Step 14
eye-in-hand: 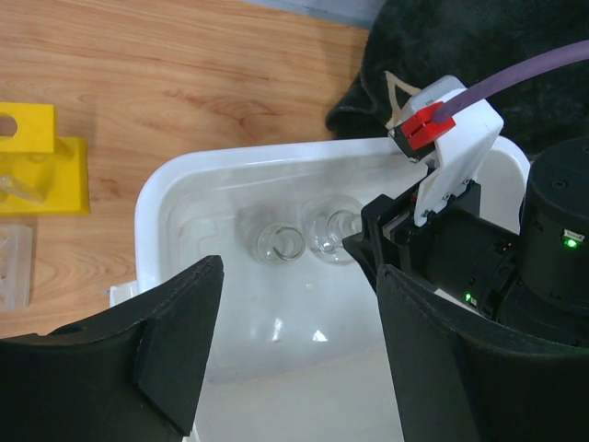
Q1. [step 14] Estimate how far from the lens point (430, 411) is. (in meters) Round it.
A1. Point (430, 411) sits about 0.09 m away.

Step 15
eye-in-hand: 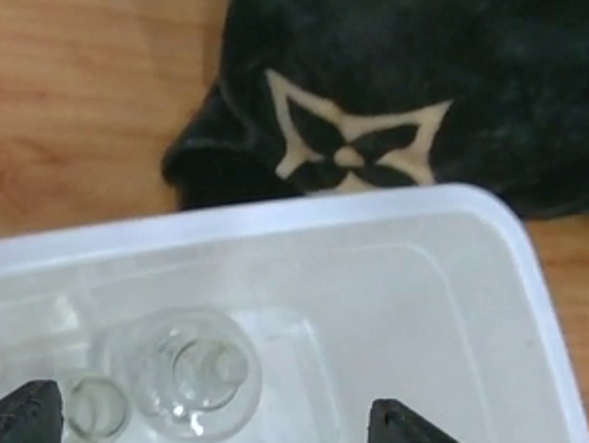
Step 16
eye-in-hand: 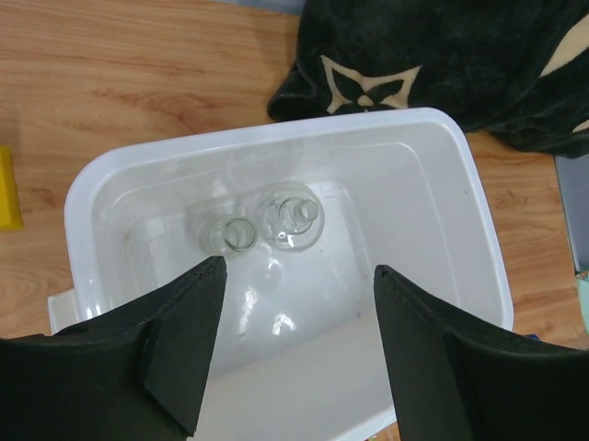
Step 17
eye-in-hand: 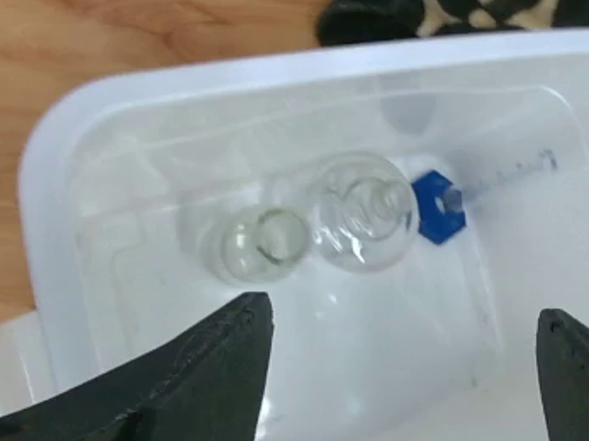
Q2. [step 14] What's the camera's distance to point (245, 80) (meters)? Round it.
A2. Somewhere near 0.43 m.

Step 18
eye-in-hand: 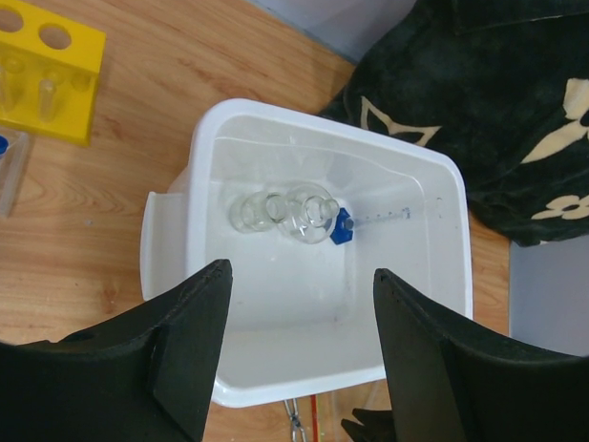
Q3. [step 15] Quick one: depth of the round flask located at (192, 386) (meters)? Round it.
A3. Approximately 0.40 m.

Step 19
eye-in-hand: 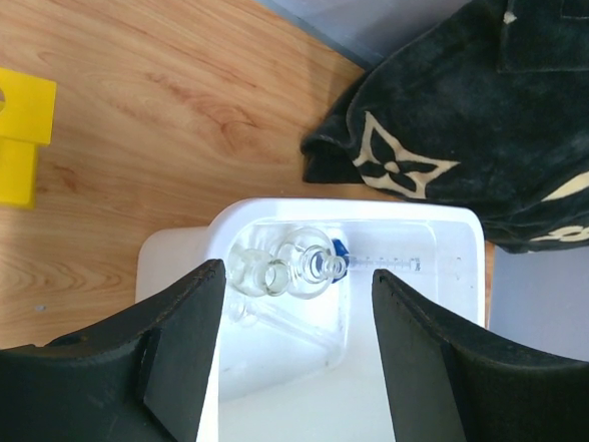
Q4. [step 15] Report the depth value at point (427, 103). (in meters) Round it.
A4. Close to 0.44 m.

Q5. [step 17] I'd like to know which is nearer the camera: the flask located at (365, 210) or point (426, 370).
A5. It's the flask located at (365, 210).

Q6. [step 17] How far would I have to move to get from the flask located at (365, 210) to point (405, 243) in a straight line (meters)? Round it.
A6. About 0.04 m, straight-line.

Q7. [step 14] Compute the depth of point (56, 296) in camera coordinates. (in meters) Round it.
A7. The camera is 0.34 m from point (56, 296).

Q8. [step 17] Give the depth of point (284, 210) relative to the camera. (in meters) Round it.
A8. I'd estimate 0.37 m.

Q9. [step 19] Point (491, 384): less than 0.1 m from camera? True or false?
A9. true

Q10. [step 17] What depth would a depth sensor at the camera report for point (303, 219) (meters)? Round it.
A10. 0.37 m, roughly.

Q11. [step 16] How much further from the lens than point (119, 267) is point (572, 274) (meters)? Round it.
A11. About 0.36 m further away.

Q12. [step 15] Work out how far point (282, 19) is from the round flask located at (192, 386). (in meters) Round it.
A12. approx 0.22 m

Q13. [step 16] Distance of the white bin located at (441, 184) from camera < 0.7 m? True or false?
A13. true

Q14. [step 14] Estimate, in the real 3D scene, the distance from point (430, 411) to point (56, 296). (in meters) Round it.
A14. Roughly 0.37 m in a straight line.

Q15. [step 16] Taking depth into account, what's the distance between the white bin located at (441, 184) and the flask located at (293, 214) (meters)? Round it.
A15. Just about 0.15 m.

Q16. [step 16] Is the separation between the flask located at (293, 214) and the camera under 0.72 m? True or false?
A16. true

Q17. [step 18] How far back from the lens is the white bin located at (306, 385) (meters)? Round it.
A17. 0.29 m or so.

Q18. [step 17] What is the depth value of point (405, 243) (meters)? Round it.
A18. It's 0.43 m away.

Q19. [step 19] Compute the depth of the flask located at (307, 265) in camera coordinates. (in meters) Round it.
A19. Roughly 0.41 m from the viewpoint.

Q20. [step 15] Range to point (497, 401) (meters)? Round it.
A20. That's 0.40 m.

